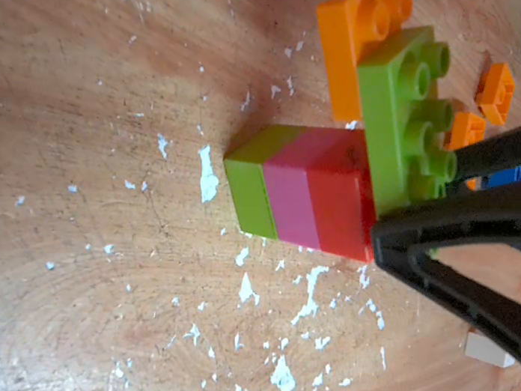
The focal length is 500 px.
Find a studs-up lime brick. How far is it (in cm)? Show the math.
Location: (403, 111)
Edges: (365, 127), (453, 115)
Apparent span = sqrt((453 - 365)^2 + (127 - 115)^2) = 89 px
Actual span: about 2.7 cm
Depth = focal length * actual span / apparent span = 500 * 2.7 / 89 = 15.2 cm
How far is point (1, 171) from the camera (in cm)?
13.7
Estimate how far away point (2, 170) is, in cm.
13.7
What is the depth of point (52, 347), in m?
0.156
